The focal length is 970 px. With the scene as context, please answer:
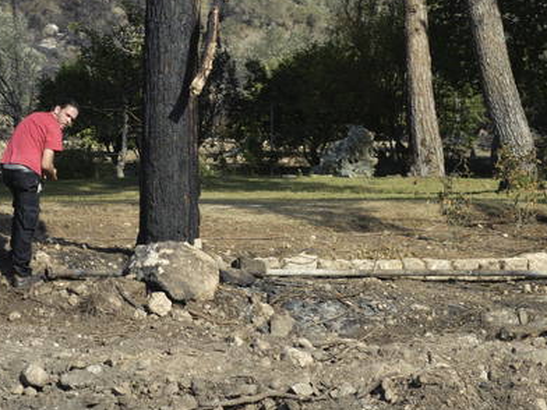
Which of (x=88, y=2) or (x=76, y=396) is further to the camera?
(x=88, y=2)

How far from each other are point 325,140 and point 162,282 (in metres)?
18.3

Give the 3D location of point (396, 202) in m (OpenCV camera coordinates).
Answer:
(1.58, -0.03, 12.61)

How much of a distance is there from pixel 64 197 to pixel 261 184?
4.54 meters

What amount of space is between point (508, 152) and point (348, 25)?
48.7 feet

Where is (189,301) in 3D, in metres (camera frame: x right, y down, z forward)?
(-0.56, 0.64, 6.43)

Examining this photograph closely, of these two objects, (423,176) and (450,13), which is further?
(450,13)

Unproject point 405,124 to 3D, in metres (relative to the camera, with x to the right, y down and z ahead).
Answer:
(3.37, -2.07, 25.02)

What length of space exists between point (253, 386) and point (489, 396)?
115cm

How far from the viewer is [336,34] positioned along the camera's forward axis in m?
25.1

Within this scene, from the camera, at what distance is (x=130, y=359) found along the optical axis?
211 inches

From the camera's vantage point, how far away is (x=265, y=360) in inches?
220

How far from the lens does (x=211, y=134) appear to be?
23.7 metres

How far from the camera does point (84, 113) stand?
2118 centimetres

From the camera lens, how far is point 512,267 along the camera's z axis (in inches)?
309

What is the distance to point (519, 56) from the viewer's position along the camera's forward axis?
25.0m

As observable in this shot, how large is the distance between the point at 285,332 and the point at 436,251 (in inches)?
109

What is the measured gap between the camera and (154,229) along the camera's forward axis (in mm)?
7136

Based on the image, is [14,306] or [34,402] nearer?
[34,402]

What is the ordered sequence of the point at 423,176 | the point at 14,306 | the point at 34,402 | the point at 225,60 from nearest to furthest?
the point at 34,402, the point at 14,306, the point at 423,176, the point at 225,60

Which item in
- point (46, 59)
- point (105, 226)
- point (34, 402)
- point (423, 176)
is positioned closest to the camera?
point (34, 402)

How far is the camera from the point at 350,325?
6.48m

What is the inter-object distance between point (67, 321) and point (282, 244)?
116 inches
